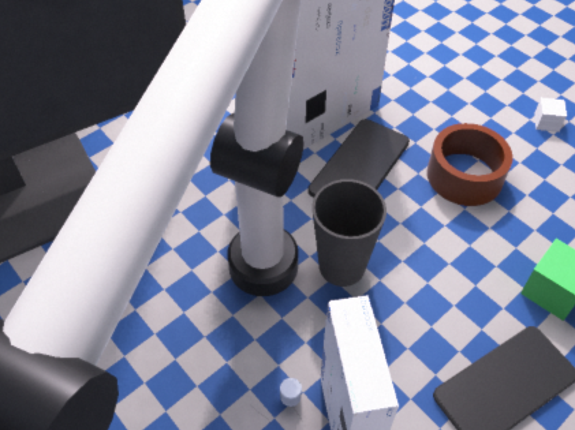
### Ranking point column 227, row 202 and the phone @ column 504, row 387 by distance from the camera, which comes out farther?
point column 227, row 202

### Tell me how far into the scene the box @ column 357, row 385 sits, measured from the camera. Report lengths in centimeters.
49.2

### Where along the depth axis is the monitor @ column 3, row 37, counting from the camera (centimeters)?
62.8

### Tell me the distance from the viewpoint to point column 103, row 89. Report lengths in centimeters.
73.7

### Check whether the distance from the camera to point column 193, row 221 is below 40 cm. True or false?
false

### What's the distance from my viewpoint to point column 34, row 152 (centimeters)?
83.0

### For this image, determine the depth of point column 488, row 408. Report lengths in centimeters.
63.6

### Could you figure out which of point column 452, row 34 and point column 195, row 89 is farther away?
point column 452, row 34

